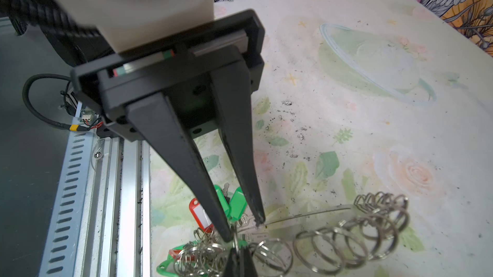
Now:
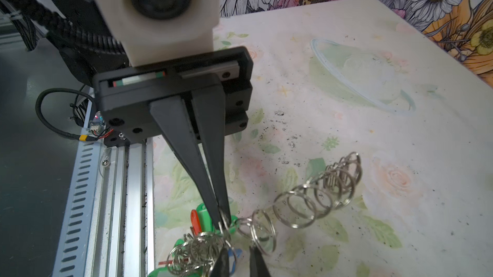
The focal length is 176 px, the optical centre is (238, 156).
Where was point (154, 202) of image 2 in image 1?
[150, 198]
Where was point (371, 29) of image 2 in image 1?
[385, 14]
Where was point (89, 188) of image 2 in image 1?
[80, 182]
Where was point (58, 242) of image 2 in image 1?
[46, 241]
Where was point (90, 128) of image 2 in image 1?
[81, 117]
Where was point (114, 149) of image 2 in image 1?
[108, 139]
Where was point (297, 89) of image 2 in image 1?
[306, 78]
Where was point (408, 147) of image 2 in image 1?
[428, 140]
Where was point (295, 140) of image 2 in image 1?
[305, 132]
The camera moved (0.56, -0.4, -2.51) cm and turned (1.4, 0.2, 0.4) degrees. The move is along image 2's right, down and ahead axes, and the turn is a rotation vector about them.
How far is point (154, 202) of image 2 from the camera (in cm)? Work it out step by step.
Same point in image 1: (150, 198)
Lens distortion: small
Corrected for the turn = (150, 198) rotated by (-1.4, -0.2, -0.4) degrees = (149, 203)
Shift in x = 149 - 154 = -5 px, too small to triangulate
Depth: about 27.0 cm
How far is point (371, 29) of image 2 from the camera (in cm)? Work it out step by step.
Same point in image 1: (385, 14)
Lens distortion: small, but non-square pixels can throw off triangulation
Depth: about 47.9 cm
